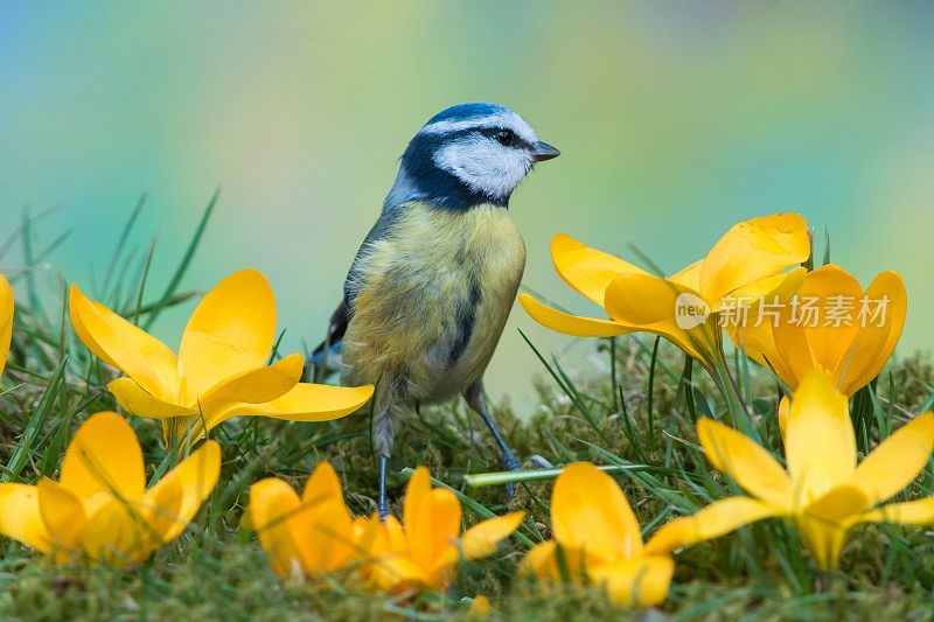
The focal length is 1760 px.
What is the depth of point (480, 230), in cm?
43.8
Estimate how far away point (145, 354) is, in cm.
34.6
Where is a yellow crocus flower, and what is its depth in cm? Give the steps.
Pixel: (209, 362)
Opposite edges: (78, 336), (370, 392)
Size in pixels = √((370 − 78)² + (392 − 336)²) = 297 px
True size ≈ 5.8 cm
Depth = focal length × true size / size in pixels = 1760 × 5.8 / 297 = 34.4 cm
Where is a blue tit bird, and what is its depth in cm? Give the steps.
Pixel: (438, 271)
Opposite edges: (382, 516), (487, 106)
Size in pixels = √((487 − 382)² + (516 − 106)²) = 423 px
True size ≈ 10.5 cm
Depth = focal length × true size / size in pixels = 1760 × 10.5 / 423 = 43.7 cm
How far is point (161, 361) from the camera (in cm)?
34.6
